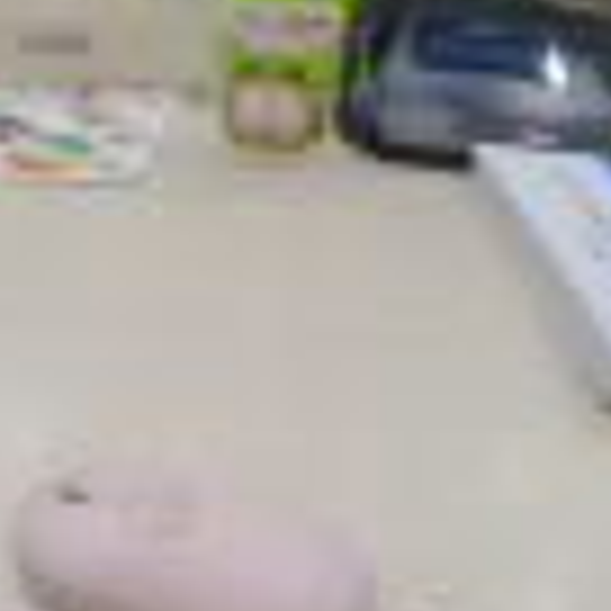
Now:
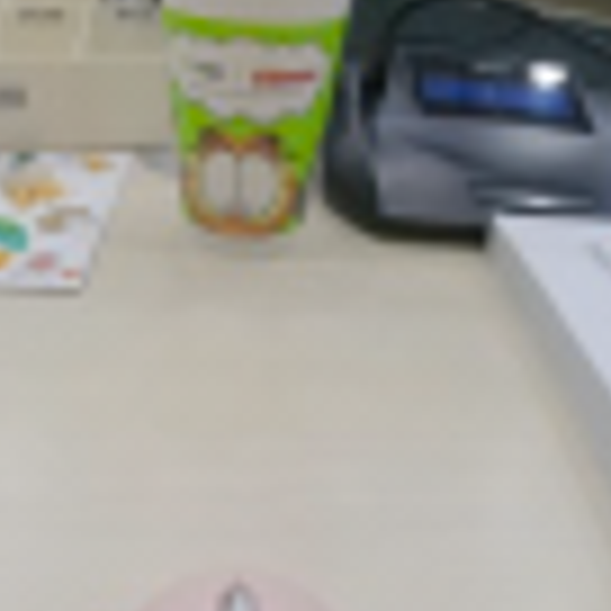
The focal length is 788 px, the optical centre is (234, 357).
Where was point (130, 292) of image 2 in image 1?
[180, 188]
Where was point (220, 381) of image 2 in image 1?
[252, 248]
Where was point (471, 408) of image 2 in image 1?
[448, 276]
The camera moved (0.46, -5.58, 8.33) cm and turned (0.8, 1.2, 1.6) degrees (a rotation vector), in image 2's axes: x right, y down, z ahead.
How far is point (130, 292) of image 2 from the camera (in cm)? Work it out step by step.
Same point in image 1: (180, 188)
Lens distortion: small
With the camera's turn undone = (180, 188) rotated by (-0.8, -1.2, -1.6) degrees = (159, 201)
Shift in y = 201 − 292 = -91 px
Pixels from centre = 201 − 357 = -156 px
Depth = (focal length × move down − pixels from centre × move ahead) ÷ shift = (788 × (-5.58) − (-156) × 8.33) ÷ (-91) = (-4397.04 − (-1299.48)) ÷ (-91) = -3097.56 ÷ (-91) = 34.0 cm
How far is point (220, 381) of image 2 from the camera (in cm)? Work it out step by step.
Same point in image 1: (252, 248)
Lens distortion: small
With the camera's turn undone = (252, 248) rotated by (-0.8, -1.2, -1.6) degrees = (233, 259)
Shift in y = 259 − 381 = -122 px
Pixels from centre = 259 − 357 = -98 px
Depth = (focal length × move down − pixels from centre × move ahead) ÷ shift = (788 × (-5.58) − (-98) × 8.33) ÷ (-122) = (-4397.04 − (-816.34)) ÷ (-122) = -3580.7 ÷ (-122) = 29.3 cm
